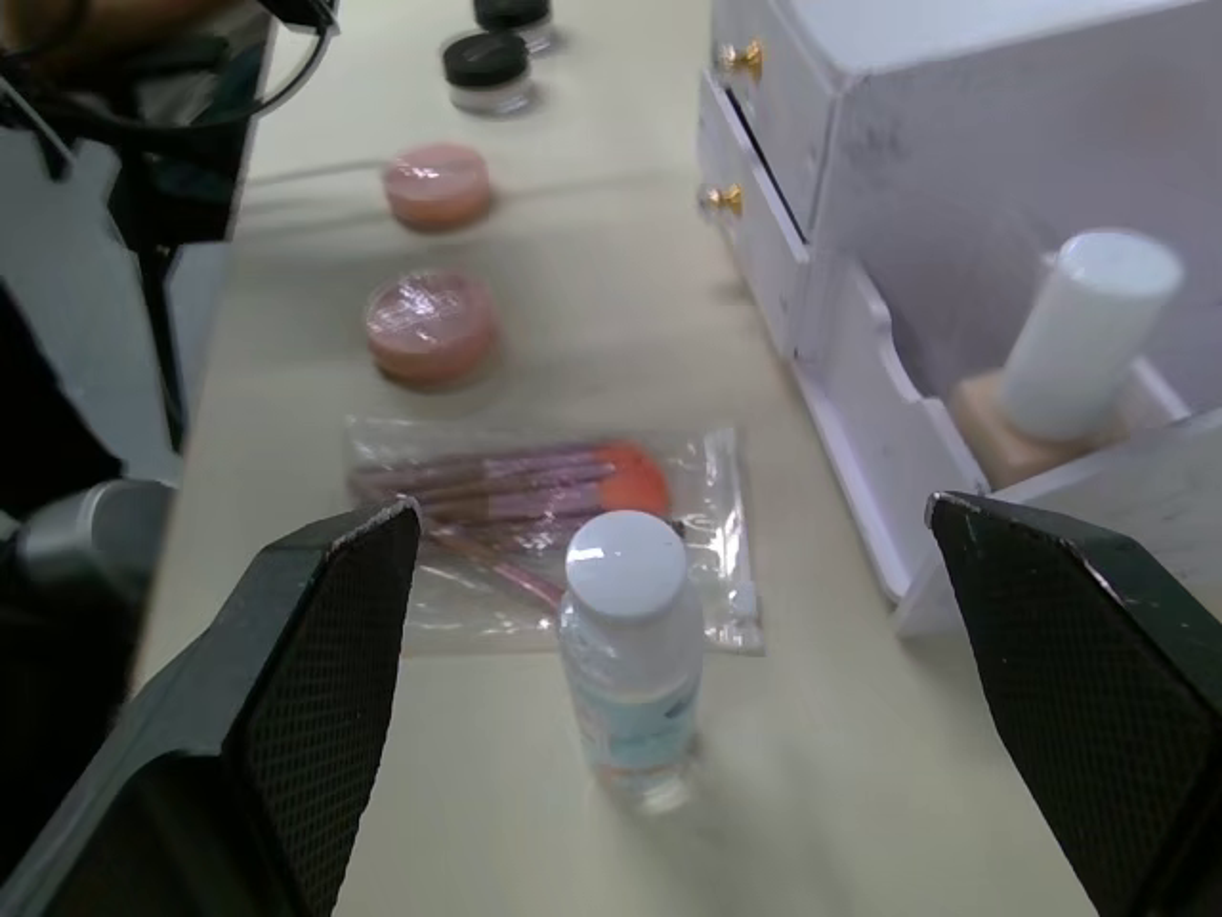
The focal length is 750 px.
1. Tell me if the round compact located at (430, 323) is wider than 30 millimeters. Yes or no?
yes
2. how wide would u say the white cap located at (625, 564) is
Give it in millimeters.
23
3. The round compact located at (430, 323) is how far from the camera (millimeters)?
300
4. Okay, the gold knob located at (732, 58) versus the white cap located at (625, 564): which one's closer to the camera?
white cap
